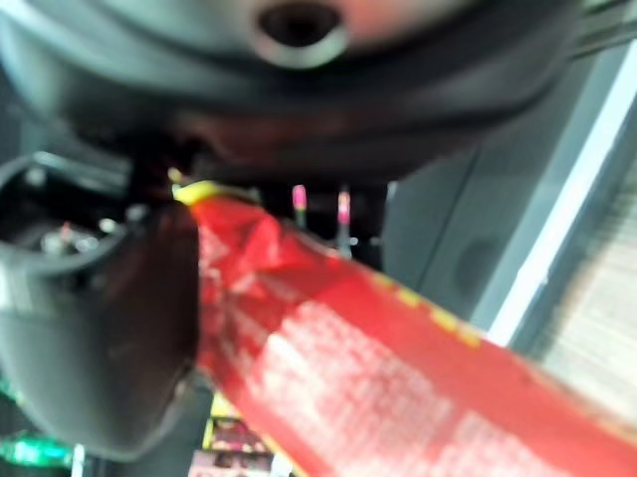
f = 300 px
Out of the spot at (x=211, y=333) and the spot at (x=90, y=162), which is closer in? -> the spot at (x=90, y=162)
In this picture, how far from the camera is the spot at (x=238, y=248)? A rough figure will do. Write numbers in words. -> four inches
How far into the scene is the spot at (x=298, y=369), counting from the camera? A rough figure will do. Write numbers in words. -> three inches
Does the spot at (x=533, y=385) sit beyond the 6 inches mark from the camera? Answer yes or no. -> no
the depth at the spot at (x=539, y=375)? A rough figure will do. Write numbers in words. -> three inches
